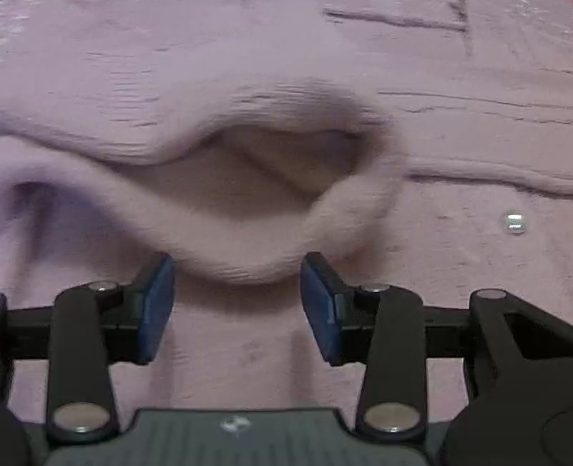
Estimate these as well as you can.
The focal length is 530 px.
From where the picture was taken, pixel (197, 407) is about 0.171 m away.
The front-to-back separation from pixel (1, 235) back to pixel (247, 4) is 0.143 m.
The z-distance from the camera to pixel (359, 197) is 0.193 m.
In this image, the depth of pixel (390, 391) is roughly 0.073 m.
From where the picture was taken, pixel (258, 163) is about 0.216 m away.
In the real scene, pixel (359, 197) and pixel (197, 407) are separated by 0.093 m, point to point.
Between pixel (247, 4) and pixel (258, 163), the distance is 0.167 m.
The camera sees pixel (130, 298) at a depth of 0.105 m.
